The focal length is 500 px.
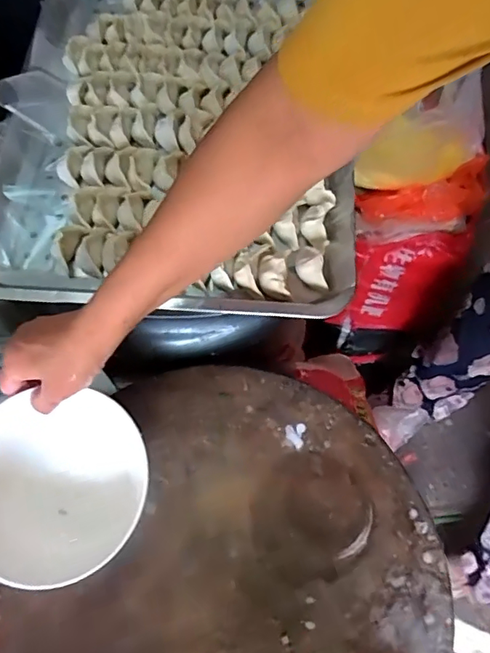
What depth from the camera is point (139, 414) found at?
49.0 cm

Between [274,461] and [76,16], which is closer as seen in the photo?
[274,461]

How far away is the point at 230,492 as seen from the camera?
47.8cm

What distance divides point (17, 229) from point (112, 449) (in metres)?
0.260

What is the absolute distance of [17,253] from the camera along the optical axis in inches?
20.33

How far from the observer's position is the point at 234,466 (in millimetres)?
484

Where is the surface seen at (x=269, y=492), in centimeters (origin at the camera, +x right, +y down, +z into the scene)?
(2.2, 15.5, 47.8)

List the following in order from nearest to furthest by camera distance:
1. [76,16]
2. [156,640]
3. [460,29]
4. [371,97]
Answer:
1. [460,29]
2. [371,97]
3. [156,640]
4. [76,16]

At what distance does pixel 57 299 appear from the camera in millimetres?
476

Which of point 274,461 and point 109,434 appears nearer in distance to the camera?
point 109,434

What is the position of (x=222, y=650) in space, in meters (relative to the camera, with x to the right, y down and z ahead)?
(-0.020, 0.270, 0.433)

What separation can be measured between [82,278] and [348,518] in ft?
1.145

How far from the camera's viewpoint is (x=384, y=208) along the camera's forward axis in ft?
2.740

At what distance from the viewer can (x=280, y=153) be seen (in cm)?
32.1

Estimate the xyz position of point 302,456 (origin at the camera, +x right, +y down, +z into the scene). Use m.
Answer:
(0.054, 0.123, 0.485)

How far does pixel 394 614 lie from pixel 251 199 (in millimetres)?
368

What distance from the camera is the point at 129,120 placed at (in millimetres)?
562

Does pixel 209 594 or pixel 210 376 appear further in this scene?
pixel 210 376

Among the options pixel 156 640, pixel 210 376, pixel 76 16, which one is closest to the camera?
pixel 156 640

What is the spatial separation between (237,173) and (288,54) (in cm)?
8.1

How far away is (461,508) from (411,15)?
3.545 ft

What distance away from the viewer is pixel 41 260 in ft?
1.703

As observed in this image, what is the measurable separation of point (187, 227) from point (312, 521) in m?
0.294
